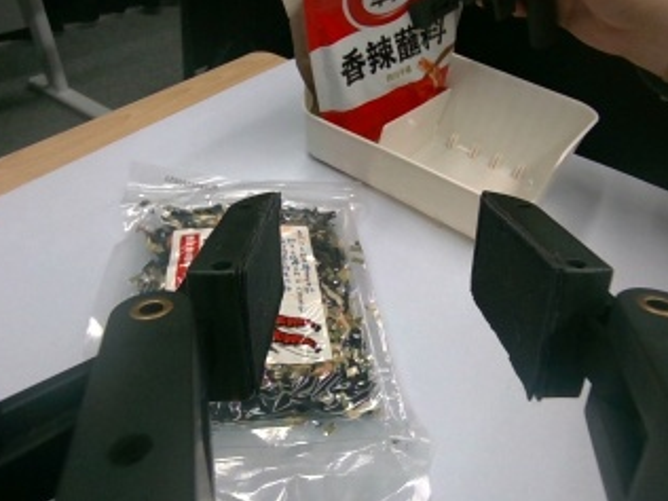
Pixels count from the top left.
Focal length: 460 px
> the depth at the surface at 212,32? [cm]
Approximately 144.3 centimetres
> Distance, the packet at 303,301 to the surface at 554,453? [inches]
Approximately 7.0 inches
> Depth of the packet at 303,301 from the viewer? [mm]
Approximately 304 millimetres
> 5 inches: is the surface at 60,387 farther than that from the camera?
Nope
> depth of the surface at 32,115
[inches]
Approximately 64.4 inches
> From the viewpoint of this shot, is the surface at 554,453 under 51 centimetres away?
Yep
